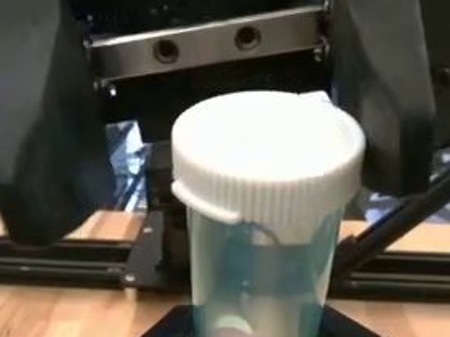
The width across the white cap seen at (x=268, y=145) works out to 0.025 metres.
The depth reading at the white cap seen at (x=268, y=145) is 0.070 metres.
